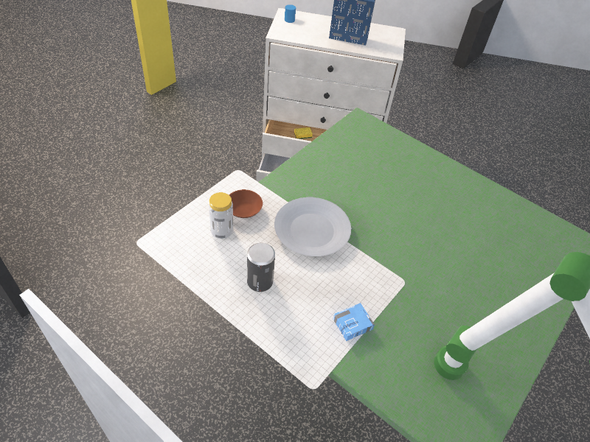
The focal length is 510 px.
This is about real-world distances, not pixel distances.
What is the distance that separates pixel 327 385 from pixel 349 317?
92.3 cm

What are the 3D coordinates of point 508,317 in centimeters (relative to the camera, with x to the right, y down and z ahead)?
(39.2, 17.8, 94.4)

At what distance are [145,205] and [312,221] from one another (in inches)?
54.87

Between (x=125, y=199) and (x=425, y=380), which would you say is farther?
(x=125, y=199)

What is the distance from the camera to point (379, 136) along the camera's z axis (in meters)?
1.71

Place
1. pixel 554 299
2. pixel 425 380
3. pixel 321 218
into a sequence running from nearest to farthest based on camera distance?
pixel 554 299 → pixel 425 380 → pixel 321 218

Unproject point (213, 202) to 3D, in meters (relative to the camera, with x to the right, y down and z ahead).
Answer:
(-0.205, -0.047, 1.292)

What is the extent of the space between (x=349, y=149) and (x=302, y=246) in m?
0.44

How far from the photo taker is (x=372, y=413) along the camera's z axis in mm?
1979

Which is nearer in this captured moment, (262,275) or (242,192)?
(262,275)

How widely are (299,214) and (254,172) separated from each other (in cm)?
138.6

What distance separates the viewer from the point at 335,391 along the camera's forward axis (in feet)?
6.64

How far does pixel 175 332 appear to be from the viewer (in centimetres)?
213.8

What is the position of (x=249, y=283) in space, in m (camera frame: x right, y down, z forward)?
(-0.112, 0.156, 1.267)

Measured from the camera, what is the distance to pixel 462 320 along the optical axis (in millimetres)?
1269

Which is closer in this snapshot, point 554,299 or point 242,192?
point 554,299

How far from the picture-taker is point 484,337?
1016 millimetres

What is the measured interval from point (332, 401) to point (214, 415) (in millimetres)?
452

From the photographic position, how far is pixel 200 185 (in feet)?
8.85

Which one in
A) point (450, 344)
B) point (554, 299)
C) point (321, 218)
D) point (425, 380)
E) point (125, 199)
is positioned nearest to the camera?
point (554, 299)

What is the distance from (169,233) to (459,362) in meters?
0.79

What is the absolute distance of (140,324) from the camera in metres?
2.15

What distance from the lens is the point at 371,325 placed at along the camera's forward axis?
47.64 inches
